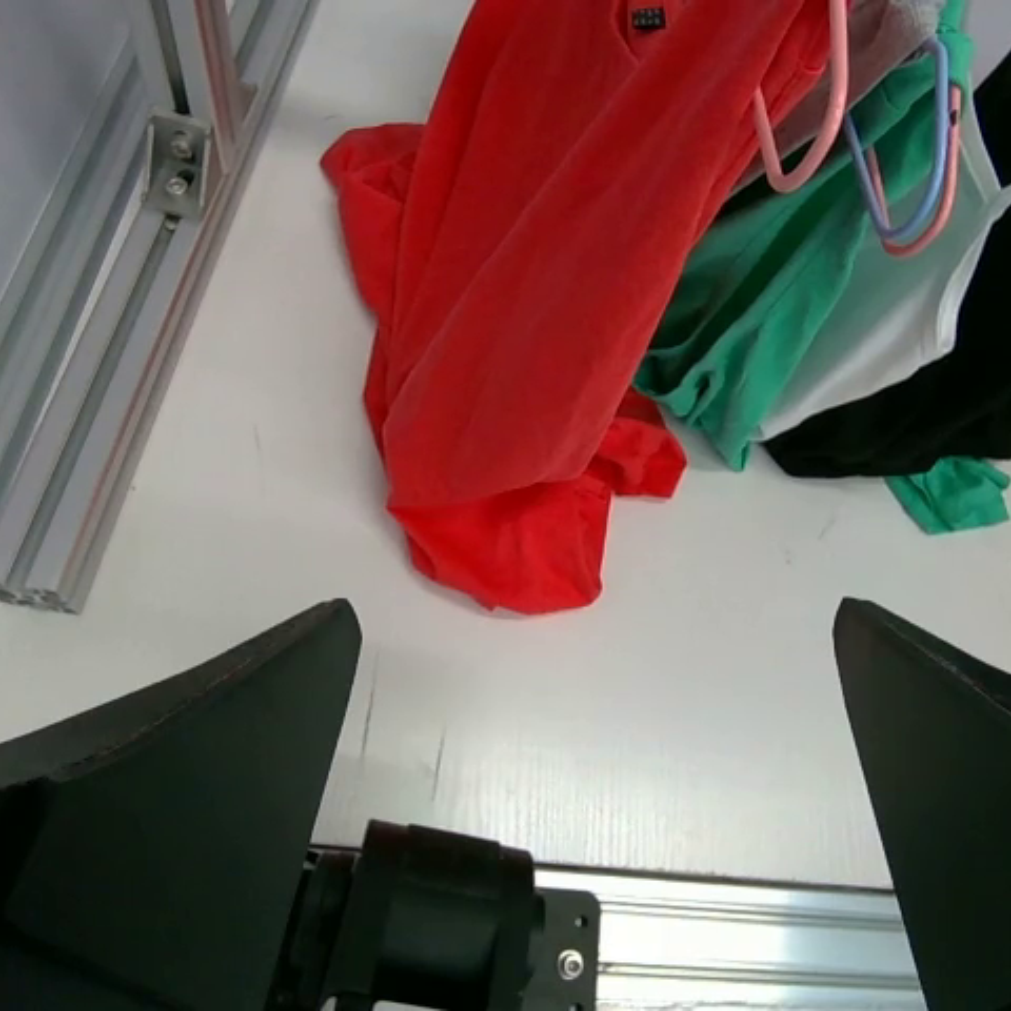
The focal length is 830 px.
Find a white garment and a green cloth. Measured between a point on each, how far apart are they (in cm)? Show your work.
White garment: at (896, 316), depth ~ 43.3 cm
Green cloth: at (957, 496), depth ~ 60.4 cm
Offset in the image plane ~ 13.9 cm
Depth offset = 60.4 - 43.3 = 17.1 cm
Straight-line distance = sqrt(offset in the image plane**2 + depth offset**2) = sqrt(13.9**2 + 17.1**2) = 22.0 cm
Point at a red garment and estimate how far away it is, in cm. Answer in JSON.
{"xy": [521, 230], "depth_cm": 35.1}
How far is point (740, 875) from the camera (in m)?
0.47
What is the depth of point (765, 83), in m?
0.24
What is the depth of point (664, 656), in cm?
51.2
